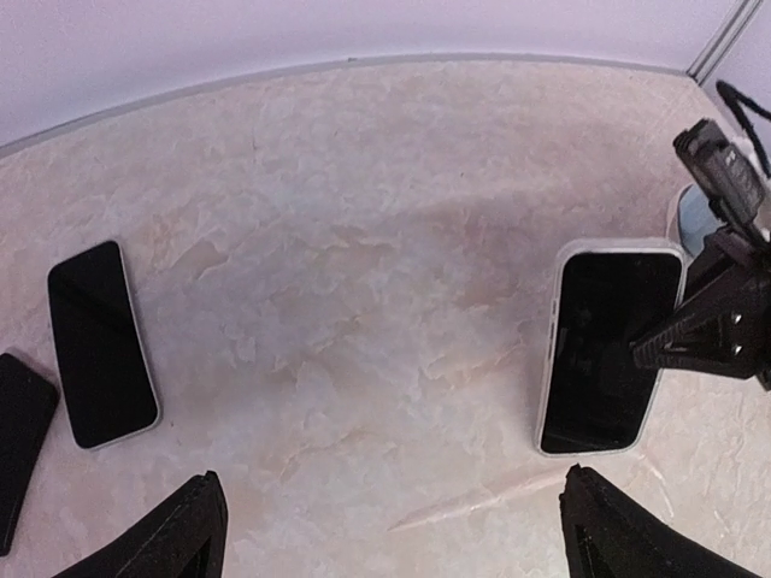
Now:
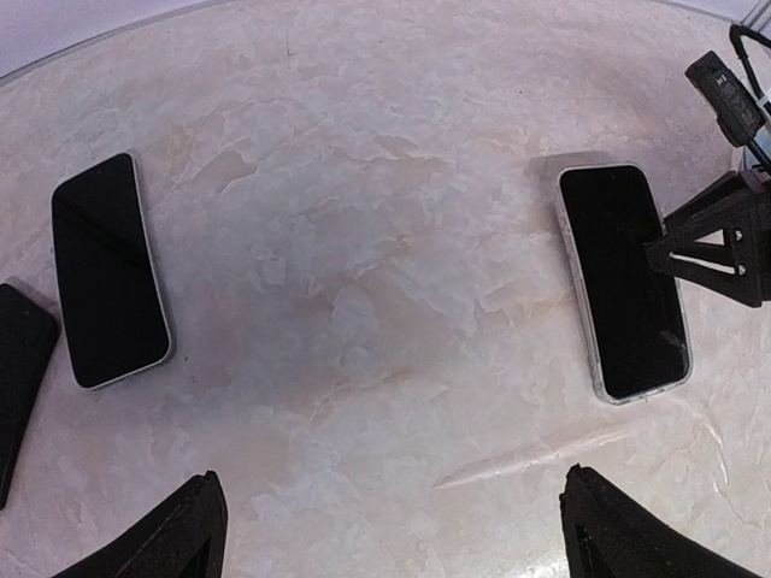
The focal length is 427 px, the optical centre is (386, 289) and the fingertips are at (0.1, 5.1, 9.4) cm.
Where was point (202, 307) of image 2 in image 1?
[185, 380]
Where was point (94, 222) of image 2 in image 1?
[87, 302]
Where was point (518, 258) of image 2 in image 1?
[457, 330]
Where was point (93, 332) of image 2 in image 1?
[90, 400]
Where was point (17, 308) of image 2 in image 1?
[20, 376]
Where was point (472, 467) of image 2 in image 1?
[423, 512]
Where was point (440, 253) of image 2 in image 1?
[387, 329]
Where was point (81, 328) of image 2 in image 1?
[79, 394]
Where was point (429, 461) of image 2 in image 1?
[384, 508]
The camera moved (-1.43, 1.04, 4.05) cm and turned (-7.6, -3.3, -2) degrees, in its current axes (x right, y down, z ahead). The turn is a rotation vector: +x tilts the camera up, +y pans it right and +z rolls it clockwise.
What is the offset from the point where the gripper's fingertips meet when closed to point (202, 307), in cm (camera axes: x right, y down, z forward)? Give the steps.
In image 1: (185, 380)
Lens distortion: too large to triangulate
Depth ≈ 22.6 cm
Right of the camera ≈ -10.4 cm
Down from the camera ≈ 1.0 cm
Offset = (right, down, depth) − fingertips = (-10.4, 1.0, 22.6) − (0.1, 5.1, 9.4) = (-10.5, -4.1, 13.2) cm
Between the fingers? no
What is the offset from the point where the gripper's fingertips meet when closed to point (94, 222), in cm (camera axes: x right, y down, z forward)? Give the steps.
In image 1: (87, 302)
Lens distortion: too large to triangulate
Depth ≈ 22.5 cm
Right of the camera ≈ -18.6 cm
Down from the camera ≈ -4.3 cm
Offset = (right, down, depth) − fingertips = (-18.6, -4.3, 22.5) − (0.1, 5.1, 9.4) = (-18.7, -9.4, 13.1) cm
Between the fingers? no
